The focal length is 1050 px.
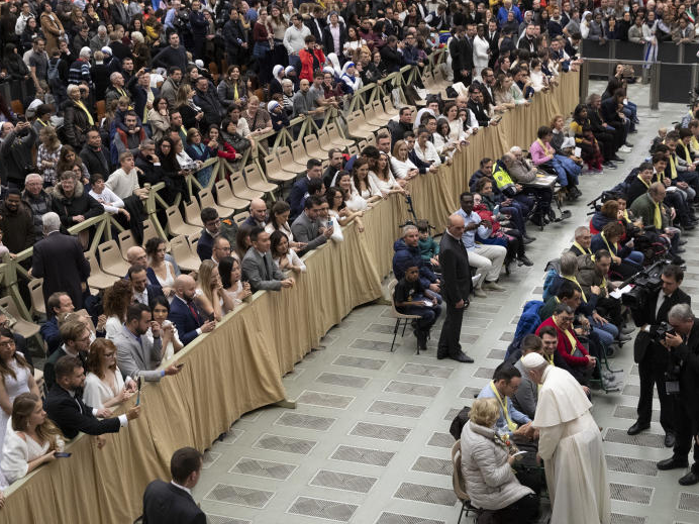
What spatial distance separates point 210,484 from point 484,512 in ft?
8.02

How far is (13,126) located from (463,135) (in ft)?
21.0

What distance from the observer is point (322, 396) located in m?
10.5

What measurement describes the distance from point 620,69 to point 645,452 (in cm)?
1077

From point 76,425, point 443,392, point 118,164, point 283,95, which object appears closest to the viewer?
point 76,425

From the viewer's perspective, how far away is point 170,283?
1030 centimetres

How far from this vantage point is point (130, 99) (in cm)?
1570

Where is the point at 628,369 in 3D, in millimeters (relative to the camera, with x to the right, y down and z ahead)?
(2880, 1104, 10939)

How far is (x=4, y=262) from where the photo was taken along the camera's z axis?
10890 millimetres

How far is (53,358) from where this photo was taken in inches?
316

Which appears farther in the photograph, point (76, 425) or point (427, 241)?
point (427, 241)

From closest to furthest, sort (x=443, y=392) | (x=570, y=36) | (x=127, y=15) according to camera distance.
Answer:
(x=443, y=392)
(x=127, y=15)
(x=570, y=36)

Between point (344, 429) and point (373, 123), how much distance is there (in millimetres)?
9231

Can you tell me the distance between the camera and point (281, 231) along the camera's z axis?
10.9 meters

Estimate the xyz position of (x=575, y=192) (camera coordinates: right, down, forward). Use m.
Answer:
(3.48, -1.08, 16.29)

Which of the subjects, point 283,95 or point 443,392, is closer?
point 443,392

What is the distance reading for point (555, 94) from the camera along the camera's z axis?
19789 mm

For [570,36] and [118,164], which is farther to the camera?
[570,36]

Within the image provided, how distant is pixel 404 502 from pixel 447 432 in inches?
47.9

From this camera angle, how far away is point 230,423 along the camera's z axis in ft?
32.3

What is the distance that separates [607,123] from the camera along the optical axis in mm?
18141

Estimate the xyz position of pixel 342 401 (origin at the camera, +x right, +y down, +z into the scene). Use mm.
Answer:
(-65, 1376, 10436)

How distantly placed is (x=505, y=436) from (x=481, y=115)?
942 cm
